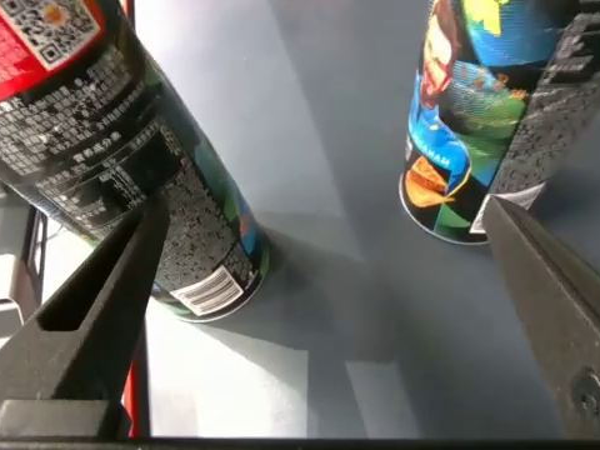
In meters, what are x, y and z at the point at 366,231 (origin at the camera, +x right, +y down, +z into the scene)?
(0.036, 0.004, 0.223)

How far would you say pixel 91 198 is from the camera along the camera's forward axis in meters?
0.119

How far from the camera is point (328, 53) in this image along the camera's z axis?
30.0 centimetres

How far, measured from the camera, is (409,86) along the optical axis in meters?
0.272

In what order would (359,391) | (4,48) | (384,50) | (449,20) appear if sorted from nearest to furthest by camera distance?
(4,48) < (449,20) < (359,391) < (384,50)

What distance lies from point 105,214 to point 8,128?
37 millimetres

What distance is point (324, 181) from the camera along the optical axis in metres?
0.244

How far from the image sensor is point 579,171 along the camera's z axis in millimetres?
222

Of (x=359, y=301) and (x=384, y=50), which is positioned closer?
(x=359, y=301)

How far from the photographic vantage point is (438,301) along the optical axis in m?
0.198

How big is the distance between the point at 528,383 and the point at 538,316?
0.325ft

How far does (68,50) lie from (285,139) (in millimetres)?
179

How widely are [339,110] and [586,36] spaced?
0.174 meters

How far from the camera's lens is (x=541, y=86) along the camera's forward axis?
0.394 feet

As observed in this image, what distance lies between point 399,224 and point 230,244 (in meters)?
0.096

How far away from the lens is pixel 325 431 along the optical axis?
6.90 inches

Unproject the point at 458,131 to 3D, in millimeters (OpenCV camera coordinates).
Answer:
(58, -34, 151)

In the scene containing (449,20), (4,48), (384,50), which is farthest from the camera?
(384,50)

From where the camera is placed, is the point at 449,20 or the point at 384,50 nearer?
the point at 449,20

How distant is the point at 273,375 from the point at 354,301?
0.053 metres

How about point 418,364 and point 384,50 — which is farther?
point 384,50

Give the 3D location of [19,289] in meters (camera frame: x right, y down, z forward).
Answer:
(-0.282, 0.065, 0.403)

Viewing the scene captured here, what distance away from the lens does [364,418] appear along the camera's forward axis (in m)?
0.177
